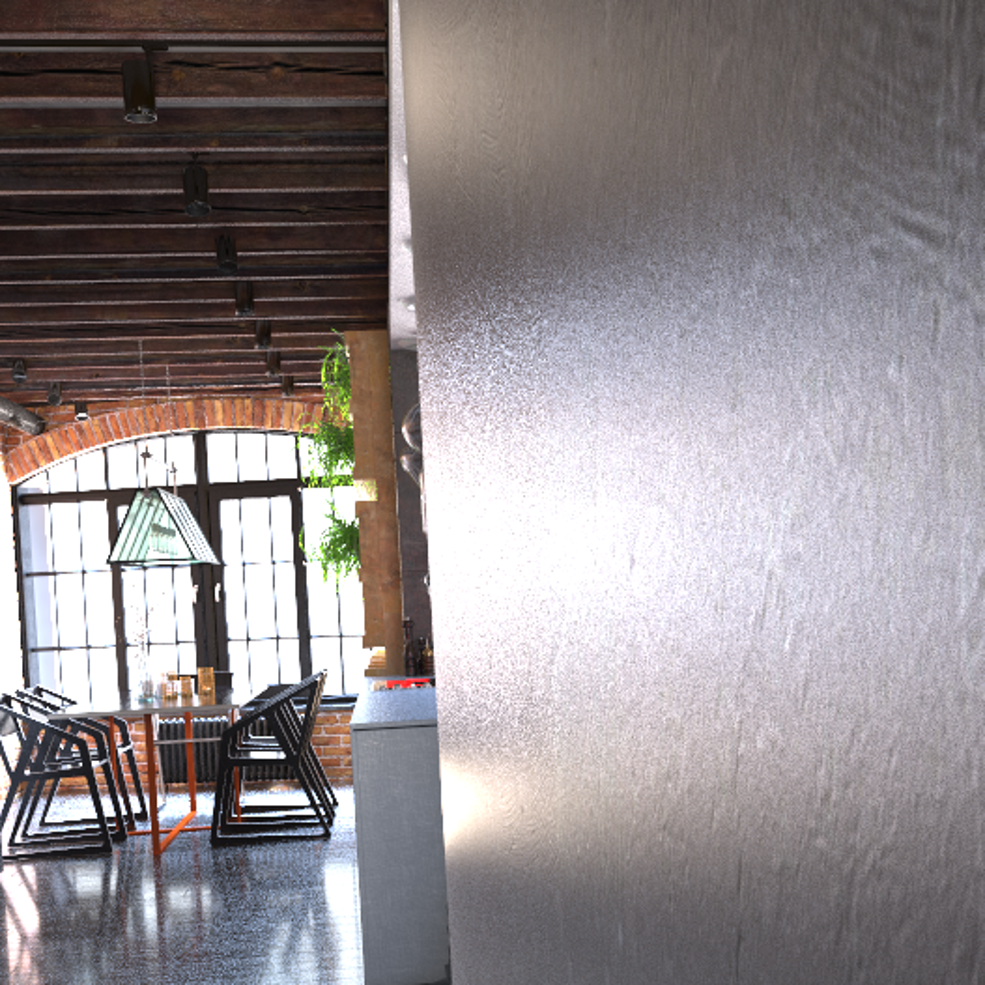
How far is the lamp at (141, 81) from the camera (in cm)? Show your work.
Edges: (144, 48), (148, 124)
Real span ≈ 20.2 cm
Span in pixels = √((148 − 144)² + (124 − 48)²) = 76 px
Focal length ≈ 1660 px
Depth = focal length × real span / span in pixels = 1660 × 20.2 / 76 = 441.2 cm
